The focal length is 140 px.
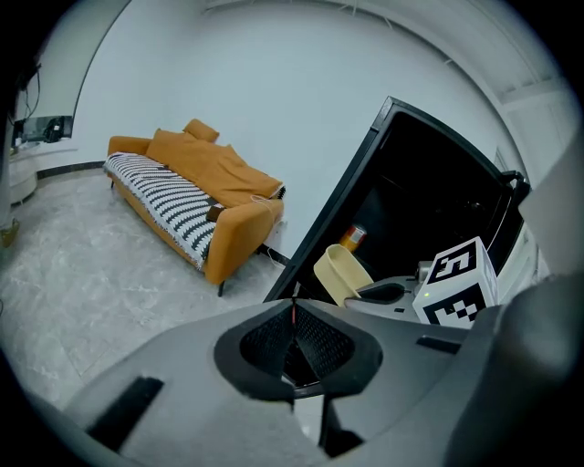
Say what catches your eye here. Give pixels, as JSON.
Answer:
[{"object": "container", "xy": [341, 271]}]

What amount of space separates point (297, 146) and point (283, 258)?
0.91 m

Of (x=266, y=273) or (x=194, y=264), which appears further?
(x=266, y=273)

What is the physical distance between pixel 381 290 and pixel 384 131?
0.32 meters

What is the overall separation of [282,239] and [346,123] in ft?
3.24

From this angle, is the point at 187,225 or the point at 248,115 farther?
the point at 248,115

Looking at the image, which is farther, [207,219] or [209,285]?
[209,285]

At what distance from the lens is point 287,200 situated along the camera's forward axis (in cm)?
102.7

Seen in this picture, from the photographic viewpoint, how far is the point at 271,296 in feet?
1.40

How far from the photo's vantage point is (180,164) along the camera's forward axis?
0.88 meters

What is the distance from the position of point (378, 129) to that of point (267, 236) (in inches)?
39.97

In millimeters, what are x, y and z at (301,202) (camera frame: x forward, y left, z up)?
(1007, -68, 222)

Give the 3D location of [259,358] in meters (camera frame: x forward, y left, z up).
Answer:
(0.062, 0.019, -0.073)

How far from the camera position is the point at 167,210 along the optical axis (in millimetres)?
541

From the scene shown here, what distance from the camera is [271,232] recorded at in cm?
116.1

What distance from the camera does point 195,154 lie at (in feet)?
2.80

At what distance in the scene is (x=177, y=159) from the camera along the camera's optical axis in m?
0.87

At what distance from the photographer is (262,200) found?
796 mm
